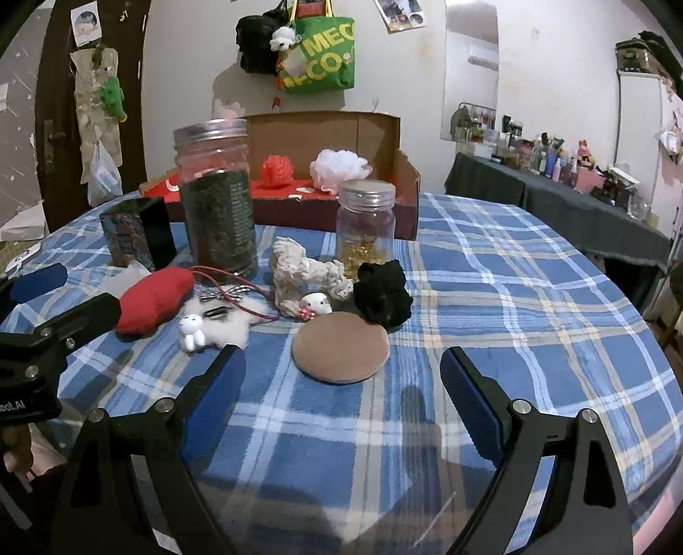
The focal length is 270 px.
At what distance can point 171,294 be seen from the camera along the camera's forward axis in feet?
0.532

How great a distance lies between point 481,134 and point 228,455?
4.831 ft

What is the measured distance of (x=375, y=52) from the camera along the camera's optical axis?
96.3 centimetres

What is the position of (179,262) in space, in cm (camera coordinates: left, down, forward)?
(16.2, -1.5, 23.8)

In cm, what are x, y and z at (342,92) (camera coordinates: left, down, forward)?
(-0.5, -89.1, 109.4)

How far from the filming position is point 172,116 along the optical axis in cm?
116.2

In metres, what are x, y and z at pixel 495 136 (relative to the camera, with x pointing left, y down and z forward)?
(-0.765, -0.701, 1.057)

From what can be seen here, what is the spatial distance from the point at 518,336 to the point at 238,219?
22.1 cm

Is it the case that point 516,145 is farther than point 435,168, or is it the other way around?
point 435,168

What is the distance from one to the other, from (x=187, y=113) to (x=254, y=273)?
1.551 m

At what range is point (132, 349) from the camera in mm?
137

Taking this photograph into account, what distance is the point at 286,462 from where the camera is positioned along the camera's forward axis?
0.311ft

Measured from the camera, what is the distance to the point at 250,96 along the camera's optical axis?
111.6 cm

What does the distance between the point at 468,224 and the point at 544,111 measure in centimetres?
140.7

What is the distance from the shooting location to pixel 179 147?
148 millimetres

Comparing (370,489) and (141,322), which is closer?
(370,489)

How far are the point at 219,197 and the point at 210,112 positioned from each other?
1450 millimetres

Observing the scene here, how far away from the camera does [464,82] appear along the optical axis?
0.987 m

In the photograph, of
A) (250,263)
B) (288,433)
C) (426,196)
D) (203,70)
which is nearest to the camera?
(288,433)

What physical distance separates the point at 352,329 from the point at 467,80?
1443 millimetres

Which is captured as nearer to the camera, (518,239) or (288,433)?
(288,433)

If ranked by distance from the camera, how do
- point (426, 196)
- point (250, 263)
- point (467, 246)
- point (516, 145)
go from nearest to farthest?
point (250, 263) → point (467, 246) → point (426, 196) → point (516, 145)

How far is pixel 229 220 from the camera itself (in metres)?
0.183
